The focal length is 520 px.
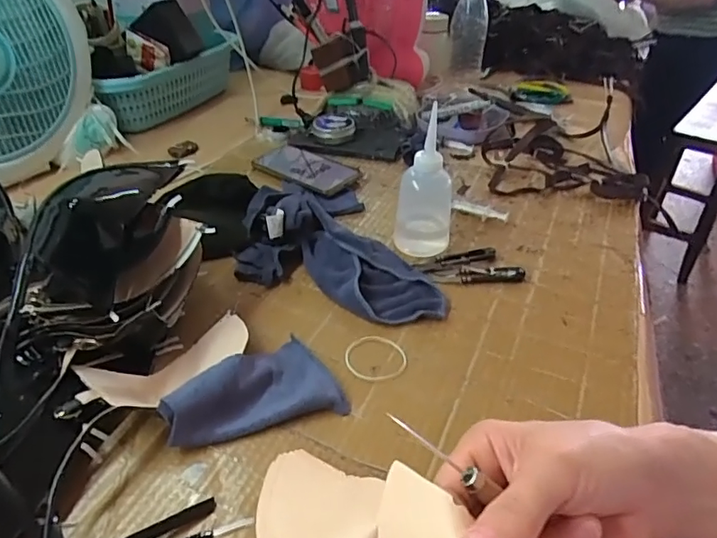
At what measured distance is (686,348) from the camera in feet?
5.408

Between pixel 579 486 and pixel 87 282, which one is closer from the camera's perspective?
pixel 579 486

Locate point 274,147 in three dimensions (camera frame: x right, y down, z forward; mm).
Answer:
(-140, -202, 850)

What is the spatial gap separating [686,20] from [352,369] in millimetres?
1427

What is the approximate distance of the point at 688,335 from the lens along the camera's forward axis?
1.742 m

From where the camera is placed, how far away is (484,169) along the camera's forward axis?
2.530ft

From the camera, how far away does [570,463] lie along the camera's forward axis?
0.233 meters

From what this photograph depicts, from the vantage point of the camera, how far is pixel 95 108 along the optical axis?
0.797m

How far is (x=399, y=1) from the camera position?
3.503 feet

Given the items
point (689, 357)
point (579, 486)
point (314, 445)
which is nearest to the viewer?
point (579, 486)

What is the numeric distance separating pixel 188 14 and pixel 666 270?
1739mm

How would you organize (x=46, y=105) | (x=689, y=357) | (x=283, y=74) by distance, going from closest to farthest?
1. (x=46, y=105)
2. (x=283, y=74)
3. (x=689, y=357)

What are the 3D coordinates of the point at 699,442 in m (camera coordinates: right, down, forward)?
(0.174, 0.088, 0.280)

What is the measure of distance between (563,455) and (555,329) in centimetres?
31.1

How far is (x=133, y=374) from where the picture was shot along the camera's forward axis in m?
0.451

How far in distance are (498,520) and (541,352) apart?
0.998 feet

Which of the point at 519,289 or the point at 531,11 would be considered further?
the point at 531,11

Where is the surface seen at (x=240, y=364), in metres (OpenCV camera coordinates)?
(-0.101, 0.081, 0.441)

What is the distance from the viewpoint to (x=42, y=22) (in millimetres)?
688

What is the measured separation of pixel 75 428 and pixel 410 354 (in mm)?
292

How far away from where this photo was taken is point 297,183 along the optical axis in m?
0.725

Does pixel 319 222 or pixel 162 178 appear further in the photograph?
pixel 319 222

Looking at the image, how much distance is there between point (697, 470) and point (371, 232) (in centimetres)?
43.9
